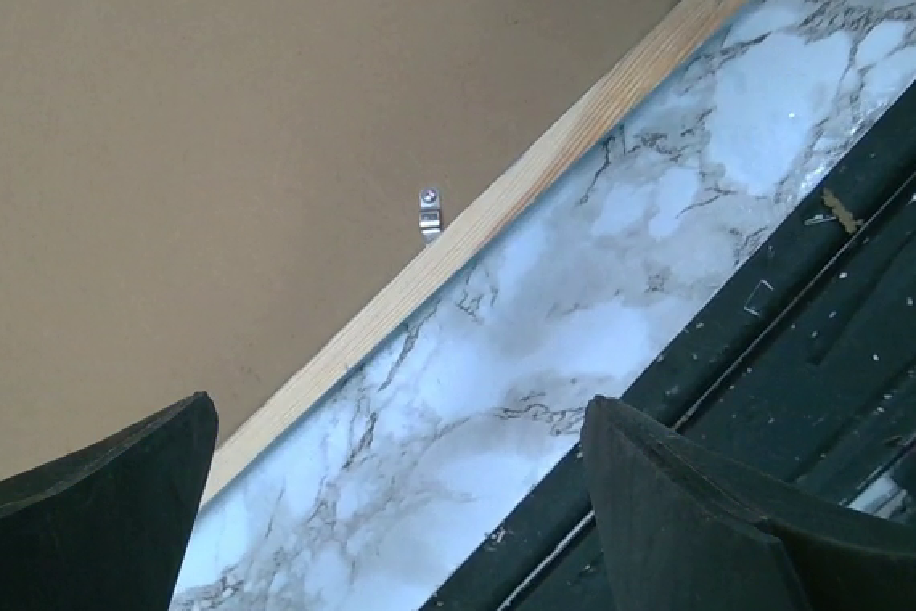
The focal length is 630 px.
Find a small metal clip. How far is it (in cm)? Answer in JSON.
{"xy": [429, 219], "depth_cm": 24.9}
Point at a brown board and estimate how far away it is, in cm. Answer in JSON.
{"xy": [179, 142], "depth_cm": 27.5}
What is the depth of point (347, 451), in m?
0.280
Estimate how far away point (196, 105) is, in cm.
27.0
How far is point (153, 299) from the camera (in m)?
0.290
